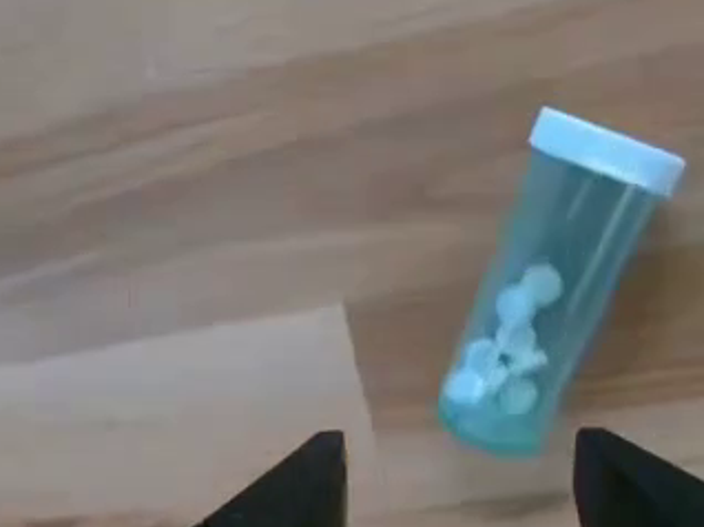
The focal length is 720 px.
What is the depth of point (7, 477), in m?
0.195
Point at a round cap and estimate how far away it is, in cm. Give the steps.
Location: (570, 138)
Edges: (536, 126), (677, 178)
Apparent size = √((677 - 536)² + (178 - 126)²) = 150 px
Actual size ≈ 2.5 cm
Distance = focal length · actual size / apparent size = 720 · 2.5 / 150 = 12.0 cm
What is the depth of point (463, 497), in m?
0.168
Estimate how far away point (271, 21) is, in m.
0.150
